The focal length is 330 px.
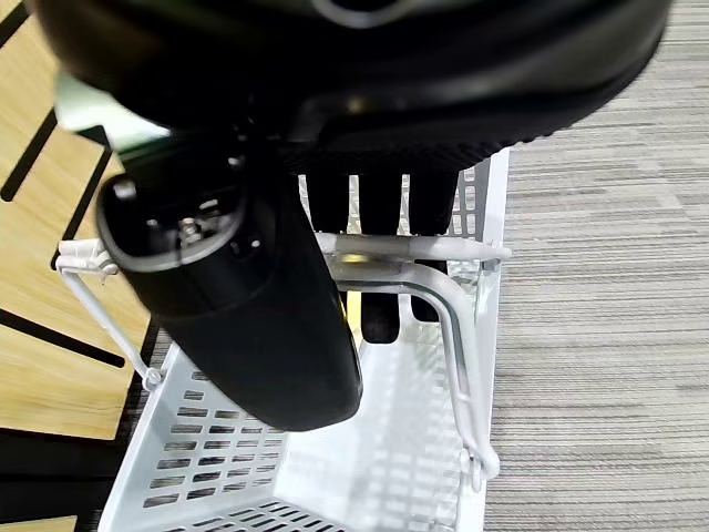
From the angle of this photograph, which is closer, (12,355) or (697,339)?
(12,355)

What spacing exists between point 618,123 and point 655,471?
0.80m

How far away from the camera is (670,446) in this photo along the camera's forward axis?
0.49 meters

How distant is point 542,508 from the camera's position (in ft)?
1.56

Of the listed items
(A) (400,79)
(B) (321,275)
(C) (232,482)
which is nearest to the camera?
(A) (400,79)

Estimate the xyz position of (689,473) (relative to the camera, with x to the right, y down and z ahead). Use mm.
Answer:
(488, 288, 472)

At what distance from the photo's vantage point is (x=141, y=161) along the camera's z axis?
0.05 metres

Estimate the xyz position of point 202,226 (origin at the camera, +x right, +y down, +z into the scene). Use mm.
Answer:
(-23, -8, 51)

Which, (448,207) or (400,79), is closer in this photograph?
(400,79)

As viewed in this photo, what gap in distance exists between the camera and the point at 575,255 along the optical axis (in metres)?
0.67

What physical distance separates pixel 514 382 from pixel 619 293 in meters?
0.28

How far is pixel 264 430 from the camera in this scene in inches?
13.98

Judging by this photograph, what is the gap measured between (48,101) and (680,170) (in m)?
1.20

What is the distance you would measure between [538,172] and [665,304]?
37.5 cm

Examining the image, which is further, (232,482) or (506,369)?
(506,369)

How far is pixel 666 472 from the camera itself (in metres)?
0.48

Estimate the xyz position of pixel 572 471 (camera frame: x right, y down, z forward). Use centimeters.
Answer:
(32.3, 29.0, 49.4)

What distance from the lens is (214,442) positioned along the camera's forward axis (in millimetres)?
309

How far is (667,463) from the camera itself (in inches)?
18.98

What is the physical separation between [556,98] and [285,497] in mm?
409

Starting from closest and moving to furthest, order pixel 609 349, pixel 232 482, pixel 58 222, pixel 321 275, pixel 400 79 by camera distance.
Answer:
pixel 400 79 → pixel 321 275 → pixel 232 482 → pixel 58 222 → pixel 609 349

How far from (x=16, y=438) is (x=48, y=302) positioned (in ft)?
0.54

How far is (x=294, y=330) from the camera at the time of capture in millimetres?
65
